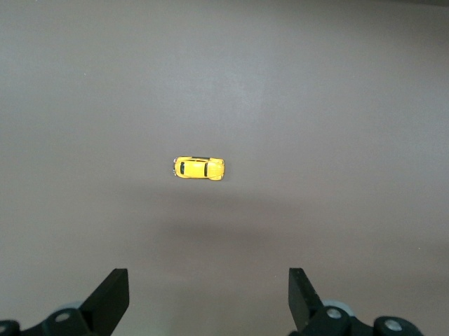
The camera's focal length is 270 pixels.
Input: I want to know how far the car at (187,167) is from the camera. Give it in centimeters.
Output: approx. 56.6 cm
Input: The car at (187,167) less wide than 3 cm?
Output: nope
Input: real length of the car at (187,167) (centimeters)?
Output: approx. 10.7 cm
